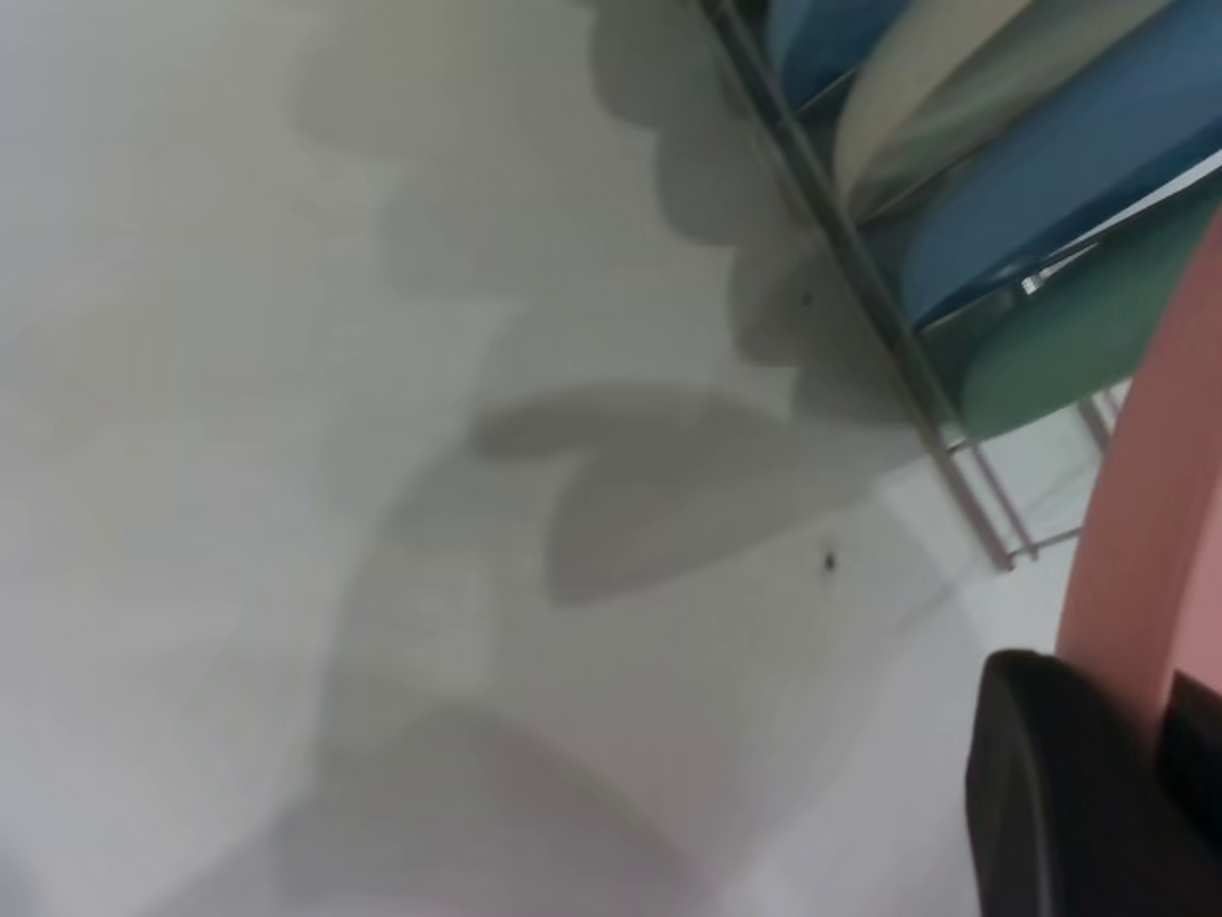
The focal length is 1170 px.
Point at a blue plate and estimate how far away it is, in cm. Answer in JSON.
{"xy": [1135, 123], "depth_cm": 24.0}
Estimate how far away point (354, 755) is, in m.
0.228
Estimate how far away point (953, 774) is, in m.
0.328
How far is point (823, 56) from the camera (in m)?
0.315
